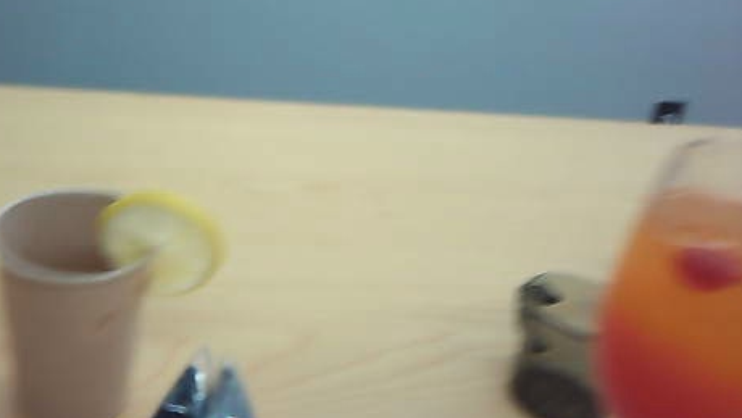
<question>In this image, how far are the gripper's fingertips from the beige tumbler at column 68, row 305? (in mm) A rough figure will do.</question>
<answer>221</answer>
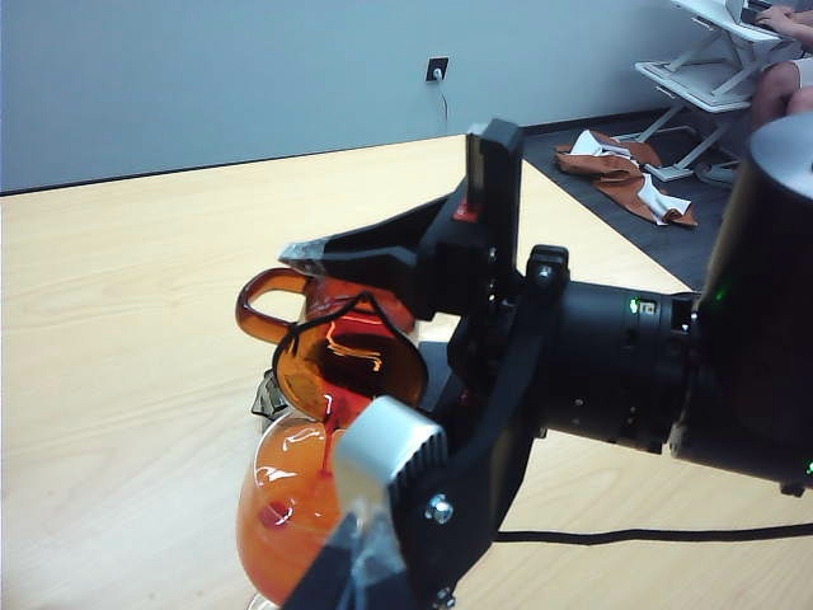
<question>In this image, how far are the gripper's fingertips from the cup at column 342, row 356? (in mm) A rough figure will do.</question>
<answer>131</answer>
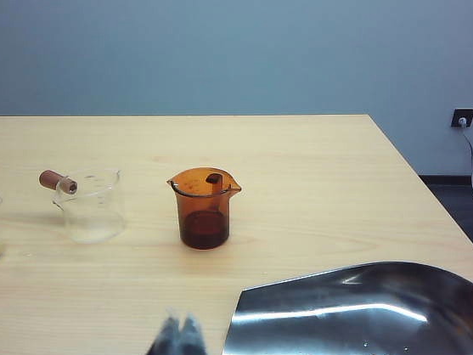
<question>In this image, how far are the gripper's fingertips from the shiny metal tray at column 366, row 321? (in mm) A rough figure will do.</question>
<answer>204</answer>
